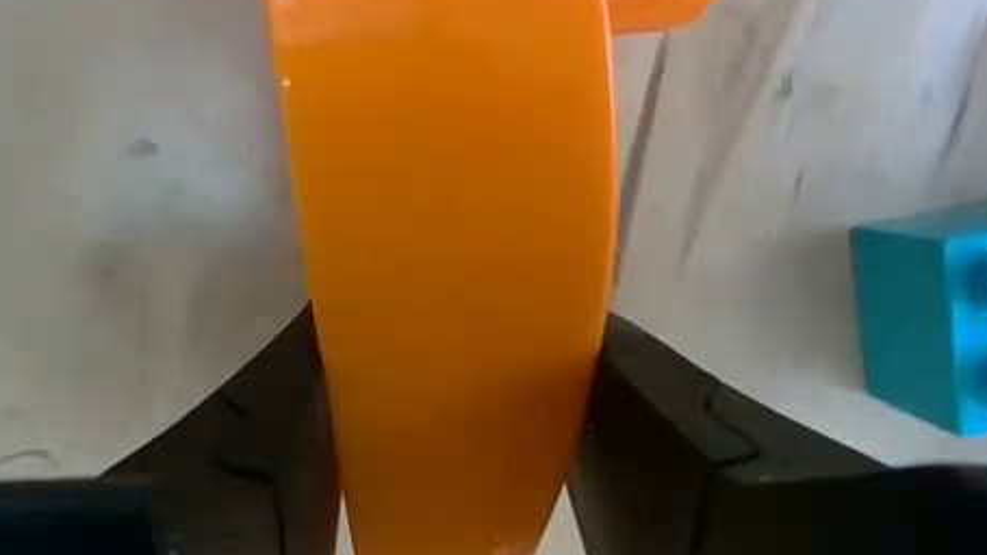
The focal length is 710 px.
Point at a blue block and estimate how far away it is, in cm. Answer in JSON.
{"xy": [970, 341], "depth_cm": 10.6}
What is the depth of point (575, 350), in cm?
8.5
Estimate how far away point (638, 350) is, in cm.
8.4
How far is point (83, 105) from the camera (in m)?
0.111
